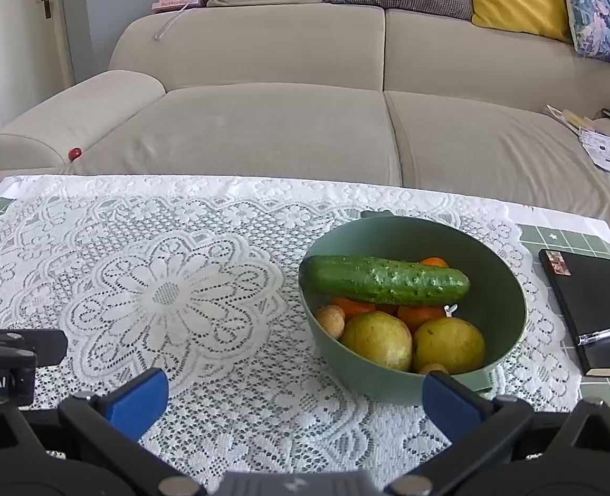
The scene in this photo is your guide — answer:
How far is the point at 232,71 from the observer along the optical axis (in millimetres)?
1212

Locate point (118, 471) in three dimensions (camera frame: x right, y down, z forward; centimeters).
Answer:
(-3.3, 3.9, 5.7)

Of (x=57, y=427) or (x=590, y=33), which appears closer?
(x=57, y=427)

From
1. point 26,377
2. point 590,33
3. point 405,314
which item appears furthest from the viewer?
point 590,33

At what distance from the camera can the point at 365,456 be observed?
27.5 cm

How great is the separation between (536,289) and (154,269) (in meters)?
0.470

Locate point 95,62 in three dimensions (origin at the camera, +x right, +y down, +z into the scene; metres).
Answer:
(-0.929, -0.855, 1.464)

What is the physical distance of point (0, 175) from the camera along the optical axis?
0.781 metres

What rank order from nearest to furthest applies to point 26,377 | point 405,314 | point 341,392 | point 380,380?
point 26,377, point 380,380, point 341,392, point 405,314

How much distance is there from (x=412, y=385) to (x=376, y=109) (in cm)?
85.7

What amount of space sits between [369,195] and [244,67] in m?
0.852

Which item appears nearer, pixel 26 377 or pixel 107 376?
pixel 26 377

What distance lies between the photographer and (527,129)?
869 mm

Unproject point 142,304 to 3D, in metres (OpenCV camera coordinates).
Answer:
(-0.177, 0.060, 0.405)

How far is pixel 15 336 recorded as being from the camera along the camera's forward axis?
13.0cm

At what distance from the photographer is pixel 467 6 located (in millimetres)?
1077

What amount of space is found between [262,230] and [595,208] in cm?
65.3

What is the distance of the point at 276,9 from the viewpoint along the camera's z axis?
1158 millimetres

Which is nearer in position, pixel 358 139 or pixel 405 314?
pixel 405 314

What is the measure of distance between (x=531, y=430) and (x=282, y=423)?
0.259m

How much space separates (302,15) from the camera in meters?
1.147

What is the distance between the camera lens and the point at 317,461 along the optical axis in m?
0.271
